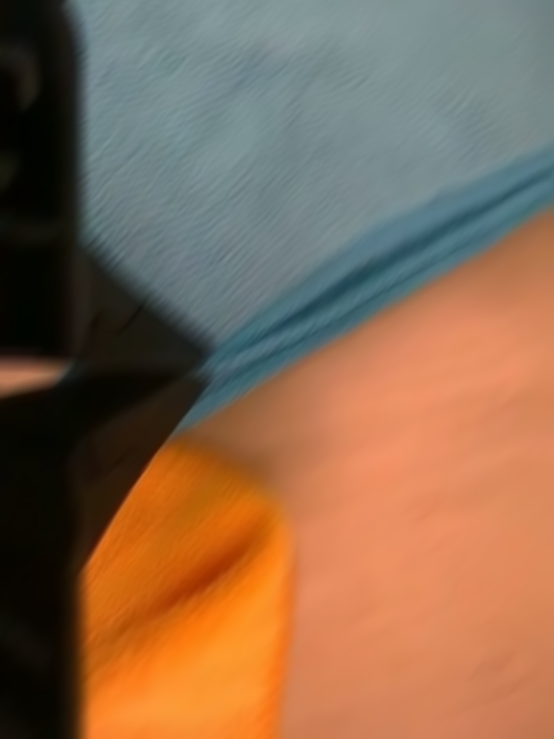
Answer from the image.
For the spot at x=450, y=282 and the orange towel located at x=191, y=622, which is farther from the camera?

the spot at x=450, y=282

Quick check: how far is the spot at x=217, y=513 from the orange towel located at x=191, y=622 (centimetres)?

2.2 centimeters

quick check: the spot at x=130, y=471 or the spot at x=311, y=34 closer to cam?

the spot at x=130, y=471

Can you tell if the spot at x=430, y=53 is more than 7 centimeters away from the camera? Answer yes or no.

yes

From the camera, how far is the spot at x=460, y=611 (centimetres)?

12.1 centimeters

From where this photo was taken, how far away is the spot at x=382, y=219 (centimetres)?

13.3 centimeters

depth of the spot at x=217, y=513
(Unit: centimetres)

11.6 centimeters

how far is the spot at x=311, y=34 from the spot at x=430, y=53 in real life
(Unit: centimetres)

3.5 centimeters

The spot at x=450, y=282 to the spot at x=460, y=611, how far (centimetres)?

8.0 centimeters

